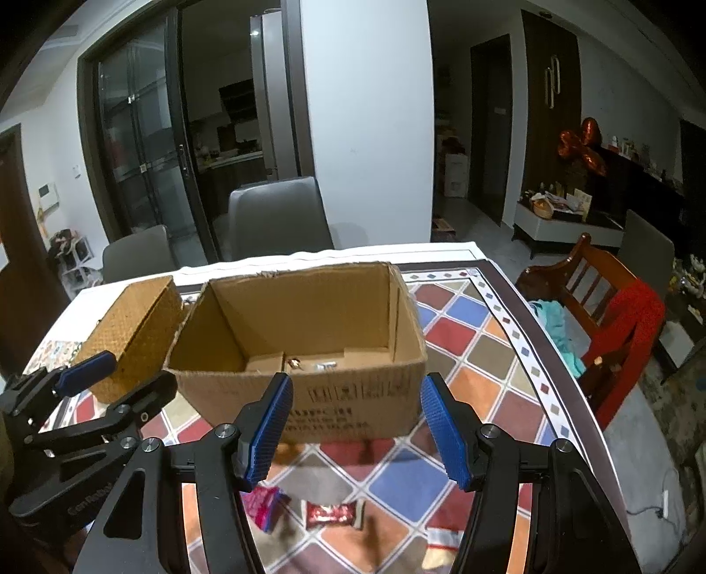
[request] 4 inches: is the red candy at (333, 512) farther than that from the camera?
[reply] yes
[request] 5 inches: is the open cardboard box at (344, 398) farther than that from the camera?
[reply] yes
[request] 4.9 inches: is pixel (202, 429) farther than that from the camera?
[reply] yes
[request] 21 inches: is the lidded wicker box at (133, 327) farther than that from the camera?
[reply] no
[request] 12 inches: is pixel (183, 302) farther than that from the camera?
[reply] yes
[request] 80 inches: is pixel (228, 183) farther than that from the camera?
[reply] yes
